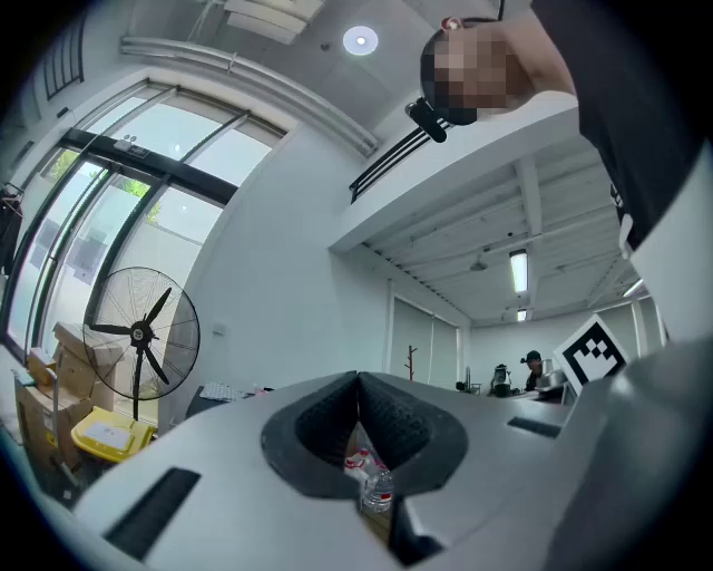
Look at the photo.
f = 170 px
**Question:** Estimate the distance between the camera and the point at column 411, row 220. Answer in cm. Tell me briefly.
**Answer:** Its depth is about 217 cm.

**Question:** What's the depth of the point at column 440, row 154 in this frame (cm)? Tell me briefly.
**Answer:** Roughly 104 cm.

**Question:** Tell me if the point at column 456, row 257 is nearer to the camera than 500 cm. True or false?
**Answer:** true

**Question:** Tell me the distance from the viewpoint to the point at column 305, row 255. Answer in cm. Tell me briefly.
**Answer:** Close to 214 cm.

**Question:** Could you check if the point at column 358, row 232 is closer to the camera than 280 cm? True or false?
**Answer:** true

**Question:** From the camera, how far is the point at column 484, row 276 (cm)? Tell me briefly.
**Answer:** Its depth is about 301 cm.

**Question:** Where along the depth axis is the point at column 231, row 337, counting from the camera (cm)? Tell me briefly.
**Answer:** The depth is 138 cm.

